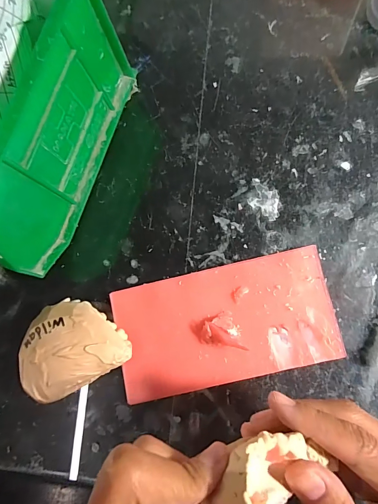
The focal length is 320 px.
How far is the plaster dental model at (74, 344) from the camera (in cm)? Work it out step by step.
Edges: (23, 390), (124, 330)
Physical size ≈ 7.6 cm
Apparent size = √((124 − 23)² + (390 − 330)²) = 117 px
Distance from the camera = focal length × physical size ÷ apparent size = 320 × 7.6 ÷ 117 = 20.8 cm
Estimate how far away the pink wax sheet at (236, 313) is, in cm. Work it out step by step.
Edges: (122, 366), (337, 318)
Physical size ≈ 14.7 cm
Apparent size = √((337 − 122)² + (366 − 318)²) = 220 px
Distance from the camera = focal length × physical size ÷ apparent size = 320 × 14.7 ÷ 220 = 21.4 cm
